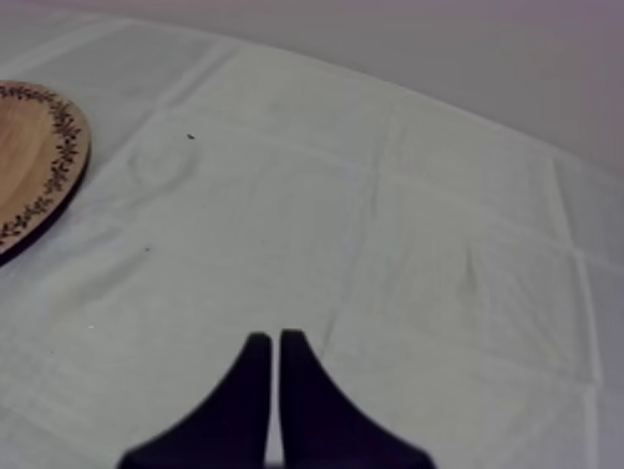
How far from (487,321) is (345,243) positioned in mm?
127

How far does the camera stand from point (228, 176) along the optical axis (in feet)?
1.299

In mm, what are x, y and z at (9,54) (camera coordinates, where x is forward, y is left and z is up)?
(460, 354, 214)

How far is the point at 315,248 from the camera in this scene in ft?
1.188

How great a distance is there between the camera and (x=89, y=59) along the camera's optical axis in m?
0.481

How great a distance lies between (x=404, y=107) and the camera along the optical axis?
1.795ft

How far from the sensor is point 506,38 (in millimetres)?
526

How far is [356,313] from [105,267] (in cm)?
17.4

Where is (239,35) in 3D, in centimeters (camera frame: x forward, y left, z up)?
(57.8, 9.1, 25.4)

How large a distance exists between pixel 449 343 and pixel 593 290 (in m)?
0.192

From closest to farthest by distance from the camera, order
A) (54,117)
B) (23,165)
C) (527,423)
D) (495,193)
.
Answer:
1. (527,423)
2. (23,165)
3. (54,117)
4. (495,193)

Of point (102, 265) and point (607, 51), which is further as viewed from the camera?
point (607, 51)

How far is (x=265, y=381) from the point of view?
0.091 meters

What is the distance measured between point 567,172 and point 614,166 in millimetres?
115

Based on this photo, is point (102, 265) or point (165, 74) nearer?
point (102, 265)

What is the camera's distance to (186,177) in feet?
1.256

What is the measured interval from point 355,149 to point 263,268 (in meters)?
0.182

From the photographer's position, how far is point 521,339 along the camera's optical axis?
1.140ft

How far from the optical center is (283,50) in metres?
0.578

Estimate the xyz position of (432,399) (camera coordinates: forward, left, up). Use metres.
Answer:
(0.296, -0.079, -0.107)

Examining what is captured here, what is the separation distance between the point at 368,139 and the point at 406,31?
17.3 cm

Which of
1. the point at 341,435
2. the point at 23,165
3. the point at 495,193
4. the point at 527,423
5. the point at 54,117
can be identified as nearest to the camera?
the point at 341,435

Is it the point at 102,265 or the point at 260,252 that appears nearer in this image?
the point at 102,265
